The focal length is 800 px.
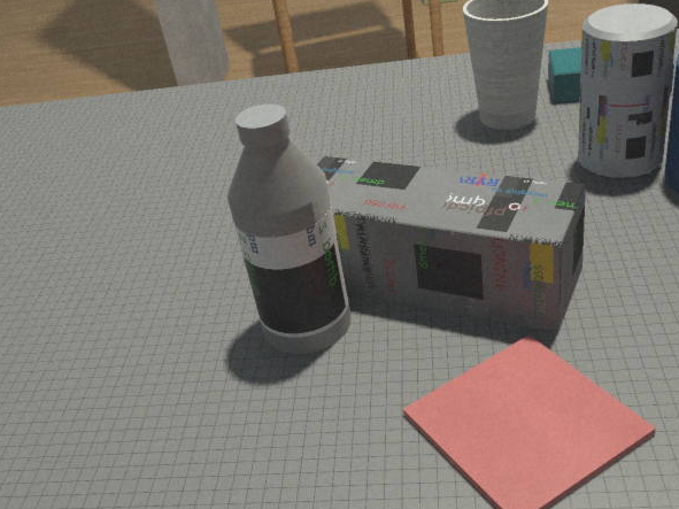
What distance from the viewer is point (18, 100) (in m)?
2.679

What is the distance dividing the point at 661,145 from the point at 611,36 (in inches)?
4.17

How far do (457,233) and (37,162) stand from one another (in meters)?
0.513

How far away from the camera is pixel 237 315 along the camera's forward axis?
575 millimetres

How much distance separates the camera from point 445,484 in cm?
43.3

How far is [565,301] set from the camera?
0.520 metres

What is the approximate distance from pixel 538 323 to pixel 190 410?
22.9 cm

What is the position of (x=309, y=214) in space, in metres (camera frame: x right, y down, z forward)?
(-0.018, -0.024, 0.475)

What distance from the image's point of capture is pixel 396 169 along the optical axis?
0.570 meters

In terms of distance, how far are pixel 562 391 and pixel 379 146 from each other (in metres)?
0.344

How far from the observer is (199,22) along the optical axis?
2329 mm

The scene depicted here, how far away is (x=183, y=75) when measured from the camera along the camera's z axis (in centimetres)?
227.0

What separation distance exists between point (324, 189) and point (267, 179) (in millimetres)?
38

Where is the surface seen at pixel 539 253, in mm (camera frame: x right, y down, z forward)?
(120, -1, 482)

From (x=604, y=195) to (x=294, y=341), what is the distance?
0.278m

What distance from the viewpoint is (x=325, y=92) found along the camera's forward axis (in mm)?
858

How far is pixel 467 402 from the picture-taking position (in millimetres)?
470

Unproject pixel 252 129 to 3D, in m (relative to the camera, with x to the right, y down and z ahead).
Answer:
(-0.050, -0.071, 0.452)
